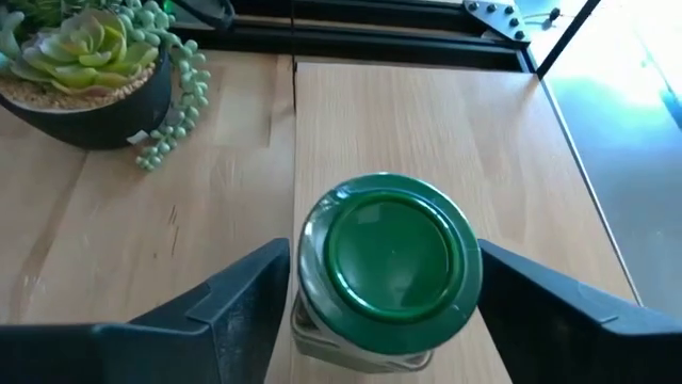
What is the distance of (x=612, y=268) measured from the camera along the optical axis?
7.99 inches

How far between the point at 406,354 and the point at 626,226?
1533 mm

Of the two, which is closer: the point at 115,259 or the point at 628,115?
the point at 115,259

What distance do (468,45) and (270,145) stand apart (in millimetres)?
214

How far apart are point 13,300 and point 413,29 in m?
0.385

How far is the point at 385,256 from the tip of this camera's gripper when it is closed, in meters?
0.029

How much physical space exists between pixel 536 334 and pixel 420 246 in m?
0.030

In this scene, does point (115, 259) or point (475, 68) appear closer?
point (115, 259)

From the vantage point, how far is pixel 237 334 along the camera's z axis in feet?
0.222

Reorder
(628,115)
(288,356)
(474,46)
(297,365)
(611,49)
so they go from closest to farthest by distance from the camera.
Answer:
(297,365) → (288,356) → (474,46) → (628,115) → (611,49)

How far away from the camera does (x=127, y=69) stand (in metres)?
0.205

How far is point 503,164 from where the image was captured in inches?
9.15

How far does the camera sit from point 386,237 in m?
0.082

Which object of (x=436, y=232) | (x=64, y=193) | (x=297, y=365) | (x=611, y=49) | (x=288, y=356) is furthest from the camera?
(x=611, y=49)

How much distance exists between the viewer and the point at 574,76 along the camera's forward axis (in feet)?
5.286

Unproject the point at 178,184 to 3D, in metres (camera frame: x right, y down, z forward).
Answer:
(-0.122, -0.006, 0.248)

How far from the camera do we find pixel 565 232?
0.212 m

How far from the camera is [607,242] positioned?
21.1 cm

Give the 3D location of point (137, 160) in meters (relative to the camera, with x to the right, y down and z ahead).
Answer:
(-0.148, -0.022, 0.241)

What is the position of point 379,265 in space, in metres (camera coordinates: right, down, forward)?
(0.007, 0.017, 0.080)

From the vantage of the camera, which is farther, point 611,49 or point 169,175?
point 611,49

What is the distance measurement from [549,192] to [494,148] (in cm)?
4.5

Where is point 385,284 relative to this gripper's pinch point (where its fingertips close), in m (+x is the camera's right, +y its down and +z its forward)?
(-0.002, 0.002, -0.031)

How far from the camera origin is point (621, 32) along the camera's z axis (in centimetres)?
182.7

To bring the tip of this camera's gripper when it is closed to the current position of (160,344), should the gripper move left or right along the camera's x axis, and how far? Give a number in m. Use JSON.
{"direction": "left", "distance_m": 0.035}

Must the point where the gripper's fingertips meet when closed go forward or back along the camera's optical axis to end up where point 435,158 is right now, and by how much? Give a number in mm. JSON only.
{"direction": "forward", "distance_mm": 120}

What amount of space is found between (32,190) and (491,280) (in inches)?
11.55
